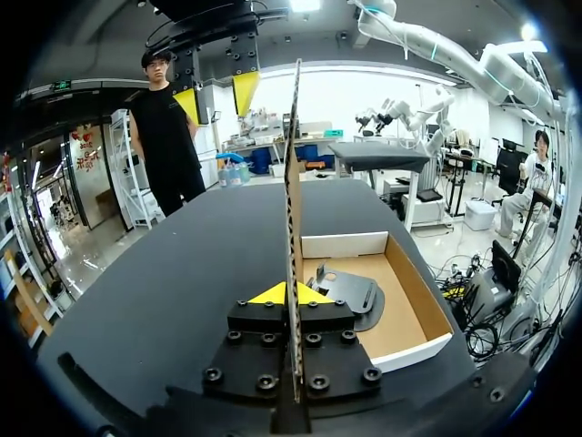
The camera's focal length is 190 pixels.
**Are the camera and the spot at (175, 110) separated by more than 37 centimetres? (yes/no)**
Yes

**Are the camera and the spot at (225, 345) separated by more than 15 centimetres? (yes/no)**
No

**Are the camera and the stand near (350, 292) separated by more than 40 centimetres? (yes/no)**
No

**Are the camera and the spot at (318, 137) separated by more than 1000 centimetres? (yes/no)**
No

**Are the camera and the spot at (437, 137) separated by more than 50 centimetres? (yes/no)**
Yes

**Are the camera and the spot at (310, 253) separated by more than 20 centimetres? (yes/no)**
Yes

